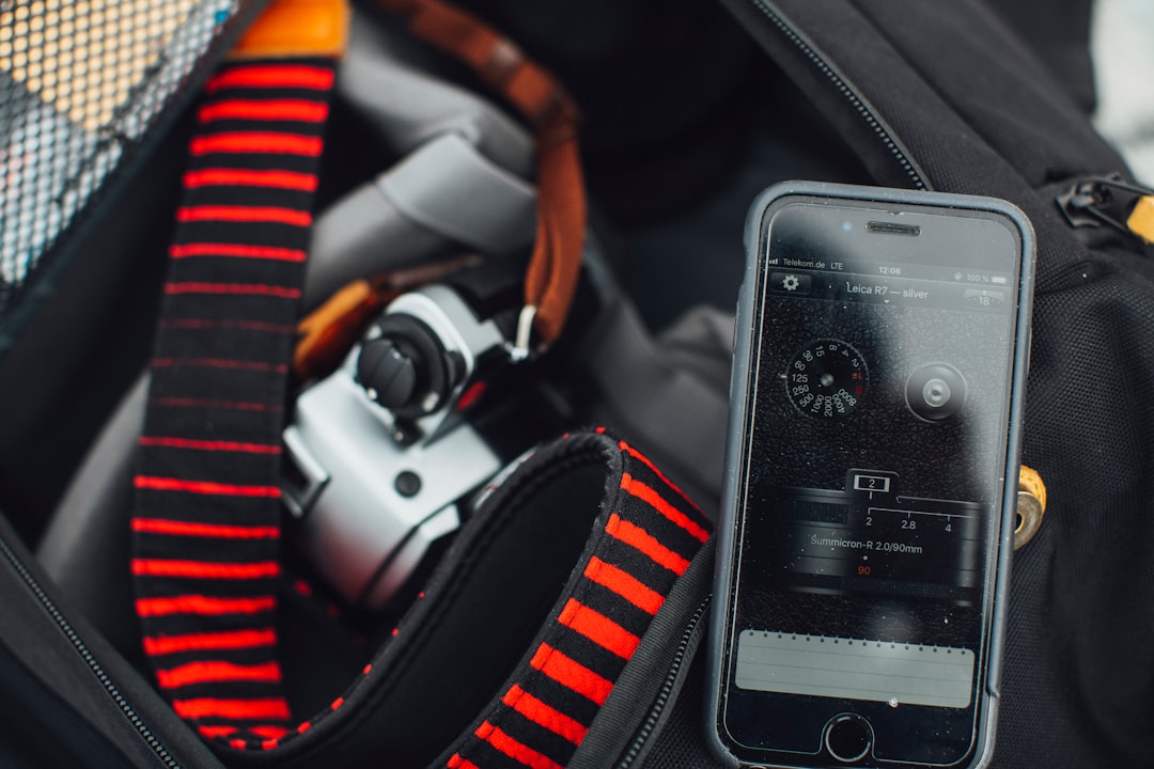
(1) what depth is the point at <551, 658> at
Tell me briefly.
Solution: Roughly 12.6in from the viewpoint.
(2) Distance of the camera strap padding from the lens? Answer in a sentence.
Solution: The camera strap padding sits about 14.5in away.
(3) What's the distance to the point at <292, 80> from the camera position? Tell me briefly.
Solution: 15.4in.
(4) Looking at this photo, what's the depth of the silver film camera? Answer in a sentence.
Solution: That's 14.4in.
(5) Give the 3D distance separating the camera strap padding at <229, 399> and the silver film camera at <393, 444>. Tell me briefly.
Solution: Around 1.9in, point to point.
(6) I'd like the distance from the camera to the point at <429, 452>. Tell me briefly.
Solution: Looks like 14.5in.
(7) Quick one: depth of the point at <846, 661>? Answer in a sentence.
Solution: The depth is 12.9in.
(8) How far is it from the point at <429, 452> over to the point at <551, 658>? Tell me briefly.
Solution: Just about 3.0in.
